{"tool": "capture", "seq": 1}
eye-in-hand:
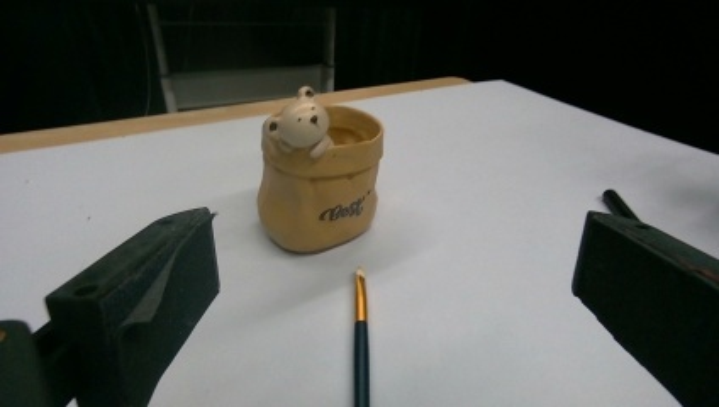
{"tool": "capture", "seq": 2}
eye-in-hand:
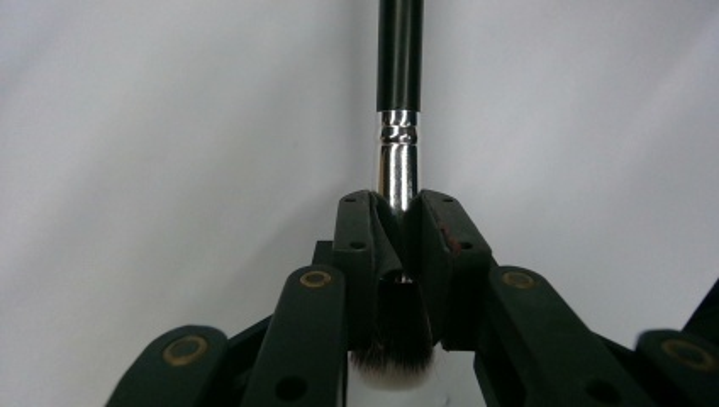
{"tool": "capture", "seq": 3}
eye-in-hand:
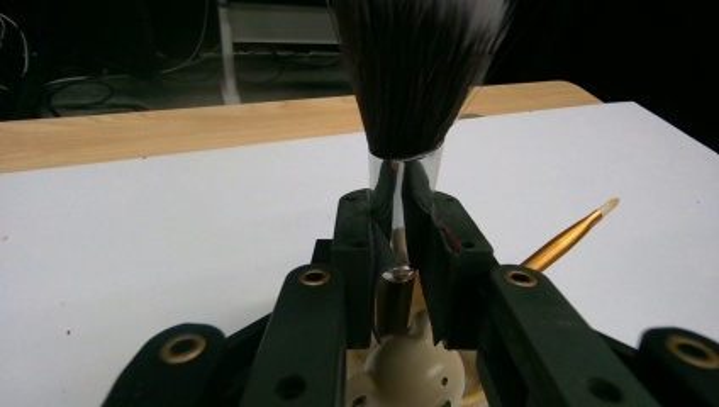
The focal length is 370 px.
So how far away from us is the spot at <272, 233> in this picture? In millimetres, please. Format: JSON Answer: {"result_mm": 246}
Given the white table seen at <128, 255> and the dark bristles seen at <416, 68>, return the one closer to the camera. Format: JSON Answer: {"result": "dark bristles"}
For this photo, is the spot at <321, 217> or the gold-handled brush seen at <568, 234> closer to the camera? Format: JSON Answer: {"result": "gold-handled brush seen at <568, 234>"}
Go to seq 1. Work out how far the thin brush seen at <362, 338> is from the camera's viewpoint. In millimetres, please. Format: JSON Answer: {"result_mm": 191}
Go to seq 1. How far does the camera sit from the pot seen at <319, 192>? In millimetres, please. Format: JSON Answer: {"result_mm": 220}
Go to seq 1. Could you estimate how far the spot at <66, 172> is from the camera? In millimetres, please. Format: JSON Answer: {"result_mm": 306}
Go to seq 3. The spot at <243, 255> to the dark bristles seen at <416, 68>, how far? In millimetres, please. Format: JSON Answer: {"result_mm": 193}
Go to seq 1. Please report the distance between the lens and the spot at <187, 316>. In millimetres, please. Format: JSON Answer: {"result_mm": 75}
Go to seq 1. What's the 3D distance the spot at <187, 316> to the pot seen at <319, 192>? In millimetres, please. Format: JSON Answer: {"result_mm": 149}
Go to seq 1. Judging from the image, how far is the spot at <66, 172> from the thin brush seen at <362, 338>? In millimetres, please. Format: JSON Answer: {"result_mm": 289}
